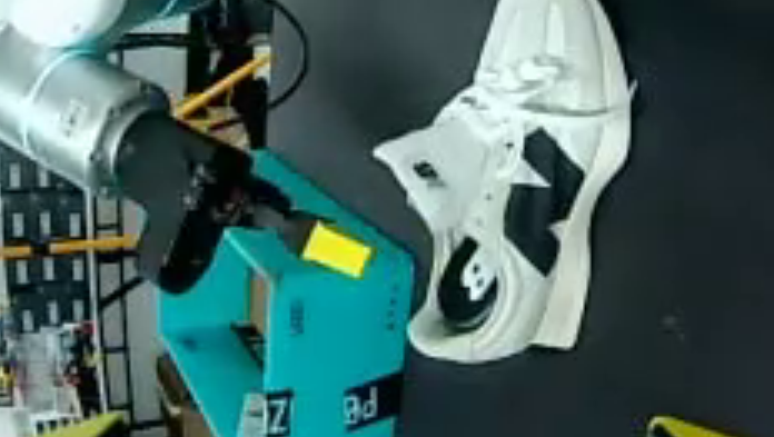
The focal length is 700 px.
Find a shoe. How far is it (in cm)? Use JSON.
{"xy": [508, 168], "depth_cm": 46.2}
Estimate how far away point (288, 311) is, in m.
0.627
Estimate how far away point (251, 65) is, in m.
2.711
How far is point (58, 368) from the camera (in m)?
3.265
